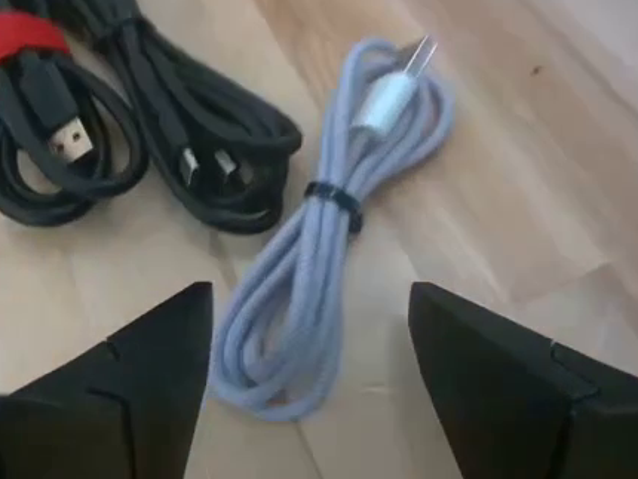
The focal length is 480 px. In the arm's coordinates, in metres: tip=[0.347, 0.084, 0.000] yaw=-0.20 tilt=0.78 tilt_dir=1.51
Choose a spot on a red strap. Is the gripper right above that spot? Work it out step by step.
Red strap: at (3, 33)
Where the gripper would land: (313, 299)
Gap right in the picture ≈ -0.091 m
Gap up in the picture ≈ 0.084 m
Picture right, in the arm's axes = (cos(yaw), sin(yaw)) = (cos(-0.20), sin(-0.20)) = (0.980, -0.199)
Picture up, in the arm's axes = (-sin(yaw), cos(yaw)) = (0.199, 0.980)
Move = gap right × picture right + gap up × picture up = -0.091 × (0.980, -0.199) + 0.084 × (0.199, 0.980) = (-0.072, 0.100) m
New position = tip + move = (0.347, 0.084) + (-0.072, 0.100) = (0.275, 0.184) m
Distance to move = √((-0.072)² + 0.100²) = 0.123 m
Lined up (within 0.02 m)? 0.123 ≥ 0.02, so no
